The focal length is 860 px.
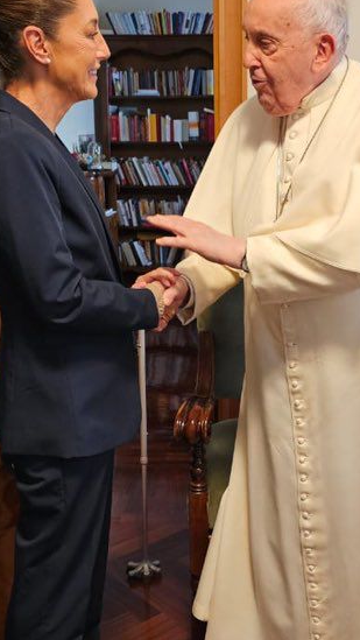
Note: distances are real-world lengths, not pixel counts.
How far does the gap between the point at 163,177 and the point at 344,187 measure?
20.7 ft

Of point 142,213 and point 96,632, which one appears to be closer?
point 96,632

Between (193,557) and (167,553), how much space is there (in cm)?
75

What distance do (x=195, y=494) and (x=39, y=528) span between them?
0.52m

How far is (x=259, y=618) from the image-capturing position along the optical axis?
2.09 meters

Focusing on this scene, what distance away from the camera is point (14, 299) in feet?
5.46

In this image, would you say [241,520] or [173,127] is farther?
[173,127]

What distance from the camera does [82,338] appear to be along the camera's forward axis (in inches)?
67.8

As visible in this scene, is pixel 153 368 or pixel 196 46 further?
pixel 196 46

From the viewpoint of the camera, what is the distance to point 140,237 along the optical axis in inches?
321

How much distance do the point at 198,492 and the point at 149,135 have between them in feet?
20.4

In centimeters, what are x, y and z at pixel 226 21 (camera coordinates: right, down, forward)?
(17, -109, 322)

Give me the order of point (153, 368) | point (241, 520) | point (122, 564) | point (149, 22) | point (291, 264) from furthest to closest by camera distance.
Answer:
point (149, 22) > point (153, 368) > point (122, 564) > point (241, 520) > point (291, 264)

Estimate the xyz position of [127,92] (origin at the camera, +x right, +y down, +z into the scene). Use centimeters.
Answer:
(-47, -206, 799)

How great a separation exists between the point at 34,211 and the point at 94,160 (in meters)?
5.83

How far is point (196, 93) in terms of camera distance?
314 inches

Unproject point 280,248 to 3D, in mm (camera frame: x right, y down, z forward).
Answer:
(209, -147, 1785)

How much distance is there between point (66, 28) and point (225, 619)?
4.61 ft

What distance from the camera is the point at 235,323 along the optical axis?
8.36ft

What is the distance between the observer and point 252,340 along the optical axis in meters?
2.05

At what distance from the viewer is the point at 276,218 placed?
199cm

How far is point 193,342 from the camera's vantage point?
615 centimetres

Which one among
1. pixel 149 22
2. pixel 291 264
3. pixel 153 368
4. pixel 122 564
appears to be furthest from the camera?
pixel 149 22
